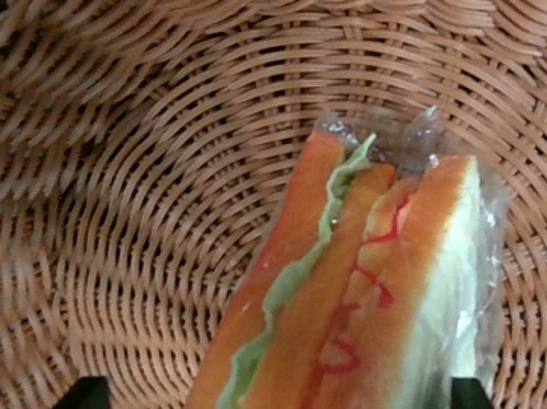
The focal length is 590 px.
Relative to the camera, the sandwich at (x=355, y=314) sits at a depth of 5.0in.
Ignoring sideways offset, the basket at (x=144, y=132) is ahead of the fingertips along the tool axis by 2.2in.
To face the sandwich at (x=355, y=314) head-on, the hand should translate 0.7in to the right and 1.3in up.
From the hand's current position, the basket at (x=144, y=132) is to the left.
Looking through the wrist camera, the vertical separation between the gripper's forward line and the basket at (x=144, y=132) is 2.7in up.
